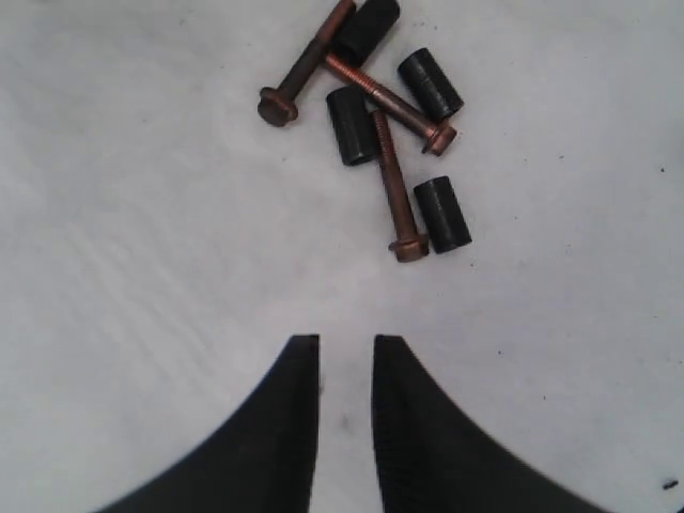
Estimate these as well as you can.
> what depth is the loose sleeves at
0.246 m.
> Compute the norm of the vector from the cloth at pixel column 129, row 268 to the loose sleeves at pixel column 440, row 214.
0.144 m.
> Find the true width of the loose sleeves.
0.018 m.
